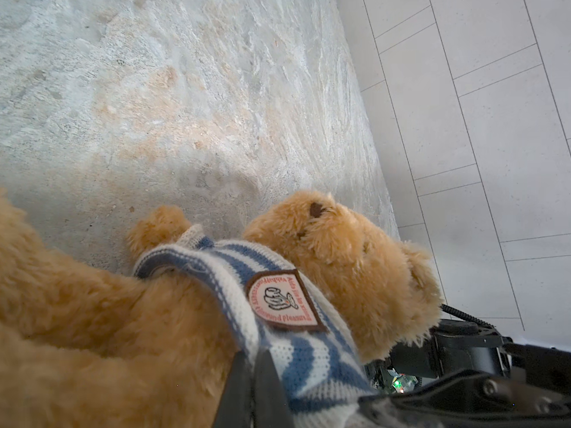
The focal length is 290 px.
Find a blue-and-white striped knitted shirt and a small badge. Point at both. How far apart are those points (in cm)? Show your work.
Blue-and-white striped knitted shirt: at (324, 380), depth ≈ 10.7 cm
Small badge: at (281, 303), depth ≈ 12.8 cm
Gap in the image plane ≈ 2.4 cm
Depth gap = 12.8 − 10.7 = 2.1 cm
Total distance = √(gap in the image plane² + depth gap²) = √(2.4² + 2.1²) = 3.2 cm
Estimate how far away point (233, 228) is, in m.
0.272
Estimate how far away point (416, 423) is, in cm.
9.7
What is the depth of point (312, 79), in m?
0.485
